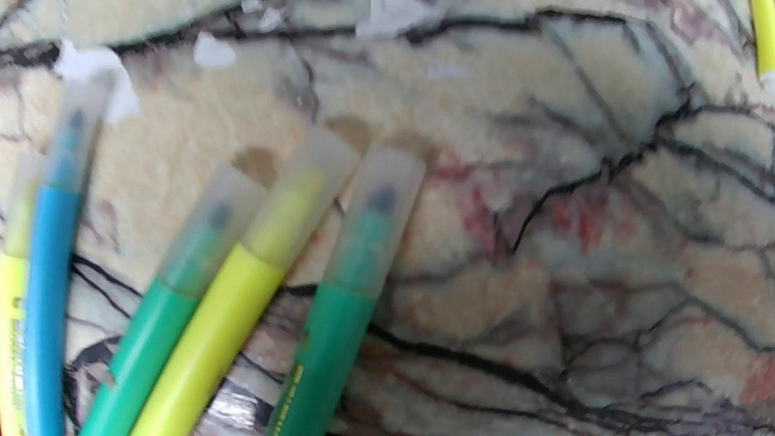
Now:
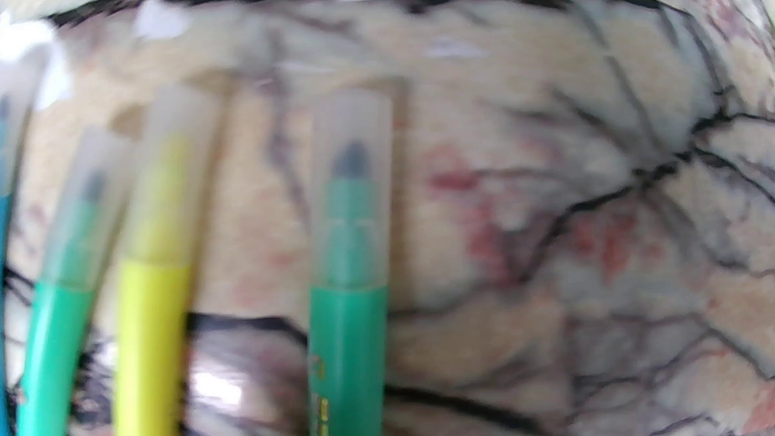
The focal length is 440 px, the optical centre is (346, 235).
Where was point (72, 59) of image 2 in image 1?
[138, 81]
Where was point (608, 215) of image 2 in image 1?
[581, 197]
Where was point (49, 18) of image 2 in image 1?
[113, 46]
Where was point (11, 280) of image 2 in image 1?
[80, 265]
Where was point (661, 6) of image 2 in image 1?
[625, 20]
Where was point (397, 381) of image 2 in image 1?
[411, 338]
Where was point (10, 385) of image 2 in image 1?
[68, 361]
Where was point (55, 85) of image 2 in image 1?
[123, 102]
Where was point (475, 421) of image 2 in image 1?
[479, 374]
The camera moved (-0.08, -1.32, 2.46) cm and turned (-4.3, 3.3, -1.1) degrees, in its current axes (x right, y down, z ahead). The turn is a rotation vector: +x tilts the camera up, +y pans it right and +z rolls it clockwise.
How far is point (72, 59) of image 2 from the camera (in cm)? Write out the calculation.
In image 1: (138, 81)
Lens distortion: too large to triangulate
Depth by eye ~ 9.0 cm
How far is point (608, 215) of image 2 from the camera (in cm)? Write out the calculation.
In image 1: (581, 197)
Lens distortion: too large to triangulate
Depth by eye ~ 8.9 cm
